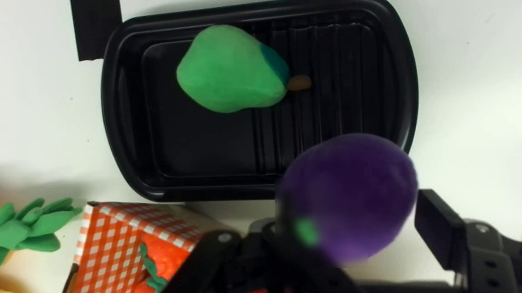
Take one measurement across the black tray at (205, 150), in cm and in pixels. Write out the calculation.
Physical size ≈ 25.1 cm
Opposite edges: (103, 119), (417, 82)
Size in pixels = sqrt((417 - 103)^2 + (119 - 82)^2) = 316 px
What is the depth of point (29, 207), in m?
0.31
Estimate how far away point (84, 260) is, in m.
0.23
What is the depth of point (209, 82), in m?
0.23
